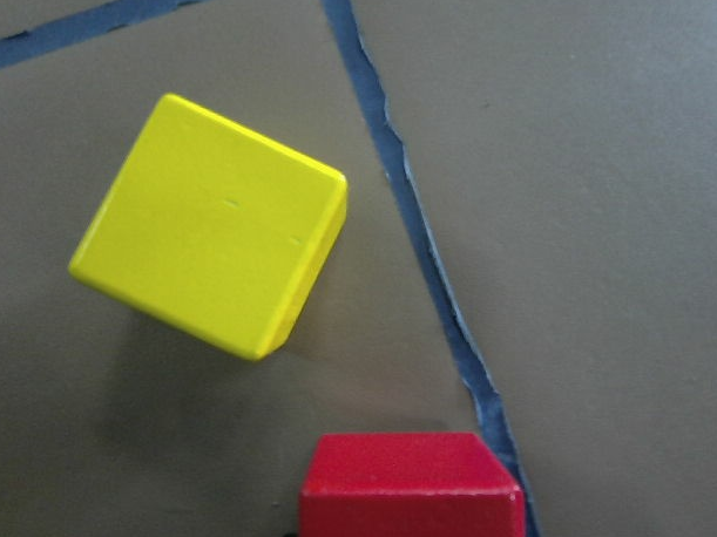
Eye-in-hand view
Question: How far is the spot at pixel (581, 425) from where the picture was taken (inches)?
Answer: It's 7.0in away.

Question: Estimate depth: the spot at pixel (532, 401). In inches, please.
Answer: The spot at pixel (532, 401) sits about 7.0in away.

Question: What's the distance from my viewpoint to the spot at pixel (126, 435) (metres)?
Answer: 0.172m or so.

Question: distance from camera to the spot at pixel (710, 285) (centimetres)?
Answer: It's about 18.2cm away.

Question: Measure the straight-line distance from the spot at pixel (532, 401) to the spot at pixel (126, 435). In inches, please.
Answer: That's roughly 5.1in.

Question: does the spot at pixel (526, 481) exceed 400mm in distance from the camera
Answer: No

